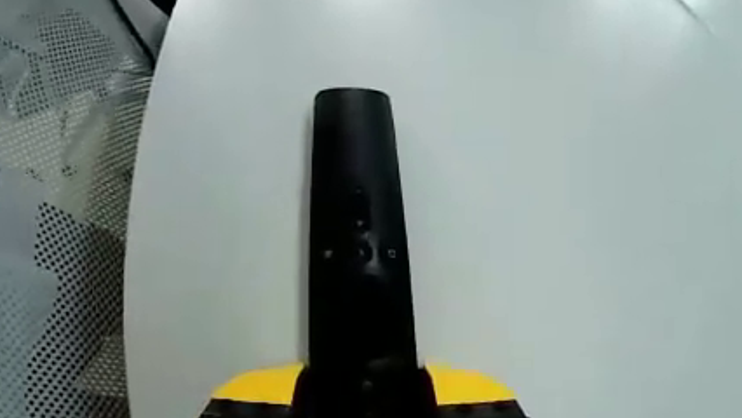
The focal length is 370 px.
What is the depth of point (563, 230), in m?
0.145
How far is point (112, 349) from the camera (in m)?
0.138
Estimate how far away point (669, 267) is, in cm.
13.2
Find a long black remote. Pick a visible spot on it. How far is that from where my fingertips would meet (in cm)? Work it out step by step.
Where the fingertips would meet: at (393, 352), depth: about 12.8 cm
Long black remote: at (364, 380), depth: about 10.9 cm
Ahead = object depth - fingertip depth = 10.9 - 12.8 = -1.9 cm
Right of the fingertips: about -1.1 cm
Down from the fingertips: about 0.2 cm
Total distance = sqrt(ahead^2 + right^2 + down^2) = sqrt((-1.9)^2 + (-1.1)^2 + 0.2^2) = 2.2 cm
